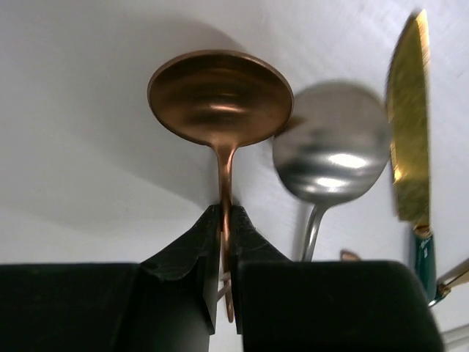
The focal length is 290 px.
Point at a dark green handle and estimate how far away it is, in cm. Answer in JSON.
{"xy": [426, 268], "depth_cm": 18.3}
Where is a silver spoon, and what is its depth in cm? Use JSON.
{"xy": [331, 153], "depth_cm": 11.6}
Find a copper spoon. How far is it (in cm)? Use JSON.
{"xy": [223, 100], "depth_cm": 10.8}
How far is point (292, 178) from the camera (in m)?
0.126
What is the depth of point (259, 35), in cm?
10.1
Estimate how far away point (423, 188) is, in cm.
14.8
